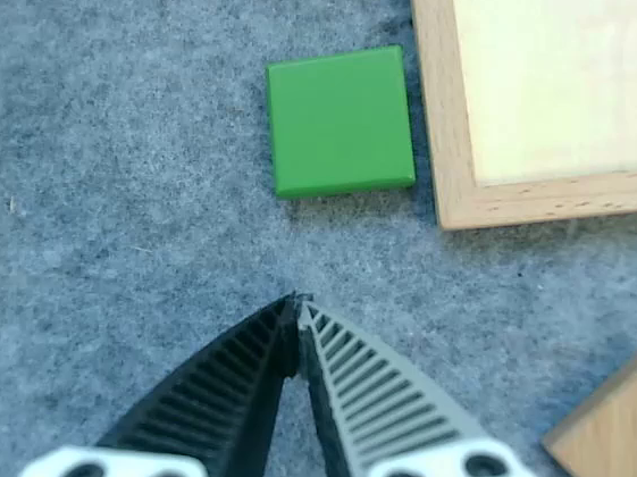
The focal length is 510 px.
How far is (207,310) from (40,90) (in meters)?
0.079

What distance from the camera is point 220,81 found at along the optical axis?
13.8 cm

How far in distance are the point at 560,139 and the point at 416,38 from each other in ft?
0.139

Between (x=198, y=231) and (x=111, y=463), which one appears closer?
(x=111, y=463)

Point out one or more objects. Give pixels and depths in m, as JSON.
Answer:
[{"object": "green square", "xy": [340, 119], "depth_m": 0.123}]

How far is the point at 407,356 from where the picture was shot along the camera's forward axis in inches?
4.98

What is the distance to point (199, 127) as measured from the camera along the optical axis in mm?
138

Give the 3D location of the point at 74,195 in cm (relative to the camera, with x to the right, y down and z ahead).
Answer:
(-6.7, -1.2, 14.1)

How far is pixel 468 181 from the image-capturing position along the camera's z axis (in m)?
0.120

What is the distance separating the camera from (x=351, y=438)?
8.1 cm

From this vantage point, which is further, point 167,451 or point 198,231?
point 198,231

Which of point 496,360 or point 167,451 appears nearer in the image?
point 167,451

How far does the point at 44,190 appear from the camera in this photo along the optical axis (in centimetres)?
14.2

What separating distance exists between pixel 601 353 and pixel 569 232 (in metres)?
0.029

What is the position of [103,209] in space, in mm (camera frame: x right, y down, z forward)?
(-58, -8, 140)

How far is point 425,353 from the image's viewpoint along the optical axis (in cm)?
12.6

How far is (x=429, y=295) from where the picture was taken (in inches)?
5.01

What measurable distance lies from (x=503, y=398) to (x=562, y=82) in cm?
7.7
